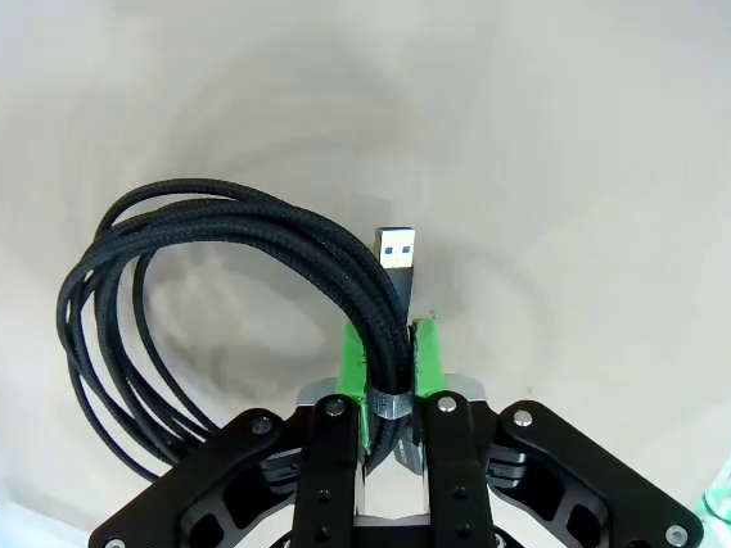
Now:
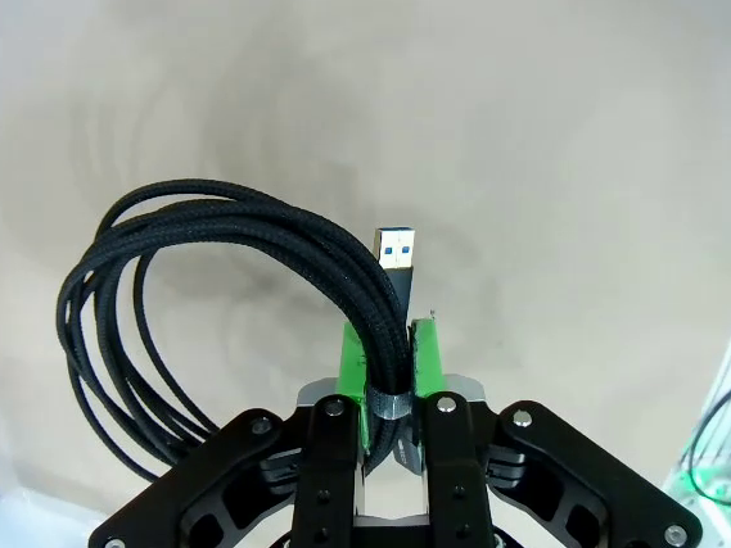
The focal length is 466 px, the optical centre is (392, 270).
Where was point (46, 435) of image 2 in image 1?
[36, 455]
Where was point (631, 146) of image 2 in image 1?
[689, 174]
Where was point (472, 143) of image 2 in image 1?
[512, 165]
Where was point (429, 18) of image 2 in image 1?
[466, 14]
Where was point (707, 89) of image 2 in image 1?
out of view
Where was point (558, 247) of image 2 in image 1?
[601, 285]
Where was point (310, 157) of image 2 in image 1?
[319, 176]
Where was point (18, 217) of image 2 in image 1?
out of view
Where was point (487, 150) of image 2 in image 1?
[529, 175]
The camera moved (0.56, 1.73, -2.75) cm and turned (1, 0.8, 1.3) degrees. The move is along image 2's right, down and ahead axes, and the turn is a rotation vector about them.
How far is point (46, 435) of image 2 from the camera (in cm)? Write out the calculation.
In image 1: (36, 455)
Lens distortion: too large to triangulate
Estimated depth: about 26.3 cm
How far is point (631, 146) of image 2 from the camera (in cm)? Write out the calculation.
In image 1: (689, 174)
Lens distortion: too large to triangulate
Estimated depth: about 17.6 cm
